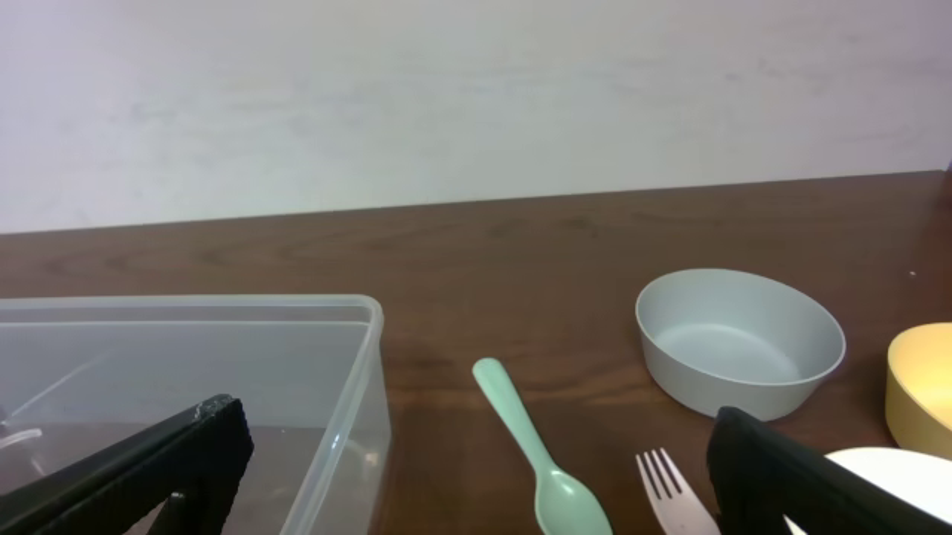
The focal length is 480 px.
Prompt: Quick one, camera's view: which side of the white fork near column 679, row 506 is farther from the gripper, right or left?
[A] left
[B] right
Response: B

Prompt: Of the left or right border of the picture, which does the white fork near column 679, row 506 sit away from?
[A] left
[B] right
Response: A

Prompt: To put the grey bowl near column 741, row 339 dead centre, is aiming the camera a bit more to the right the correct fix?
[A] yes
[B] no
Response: A

